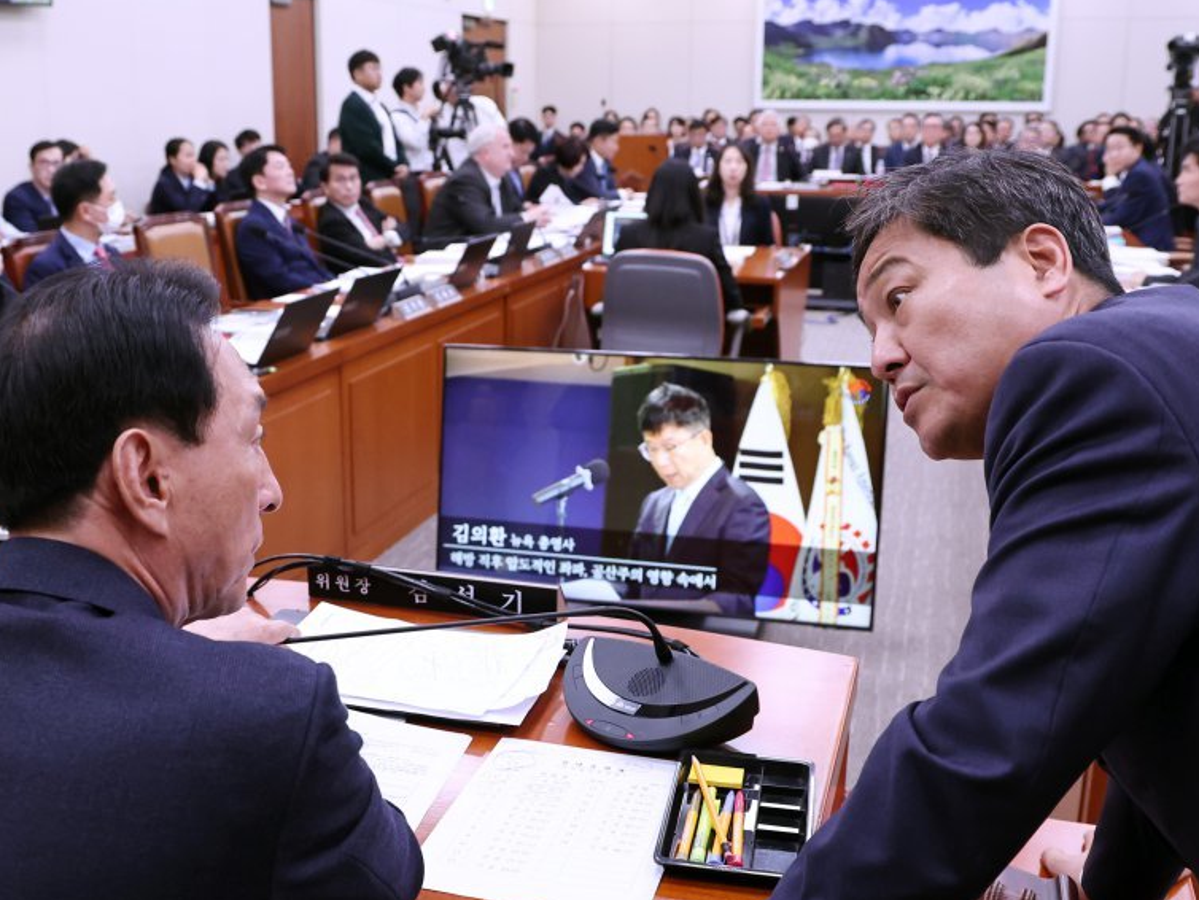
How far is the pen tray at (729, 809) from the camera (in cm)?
116.9
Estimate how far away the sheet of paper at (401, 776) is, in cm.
129.0
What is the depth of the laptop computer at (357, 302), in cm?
377.1
